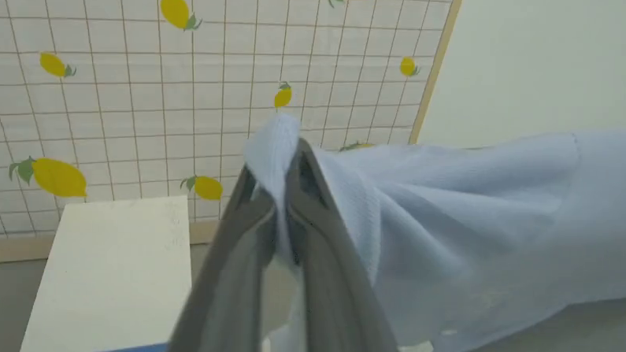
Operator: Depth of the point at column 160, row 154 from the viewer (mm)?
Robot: 658 millimetres.
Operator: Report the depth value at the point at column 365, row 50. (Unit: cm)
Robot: About 66.2 centimetres from the camera.
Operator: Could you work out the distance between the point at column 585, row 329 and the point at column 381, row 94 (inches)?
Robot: It's about 18.4 inches.
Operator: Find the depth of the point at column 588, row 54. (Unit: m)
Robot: It's roughly 1.107 metres from the lens.
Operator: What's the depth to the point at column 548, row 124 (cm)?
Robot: About 123.5 centimetres.
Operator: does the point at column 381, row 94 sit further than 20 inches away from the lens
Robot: yes
